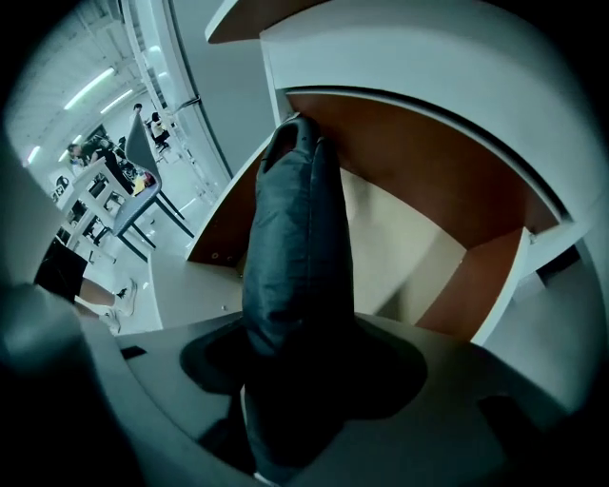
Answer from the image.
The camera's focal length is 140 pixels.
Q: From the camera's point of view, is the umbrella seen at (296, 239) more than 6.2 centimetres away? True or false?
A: true
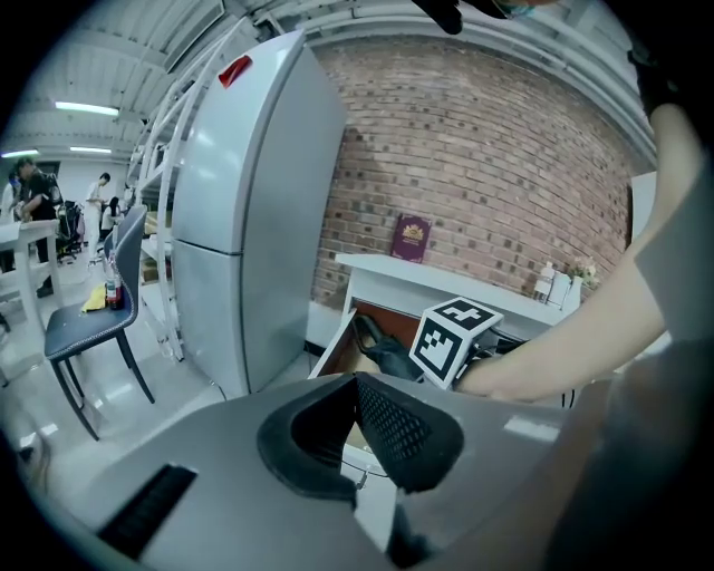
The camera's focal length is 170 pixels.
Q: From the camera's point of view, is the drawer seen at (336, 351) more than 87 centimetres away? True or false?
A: false
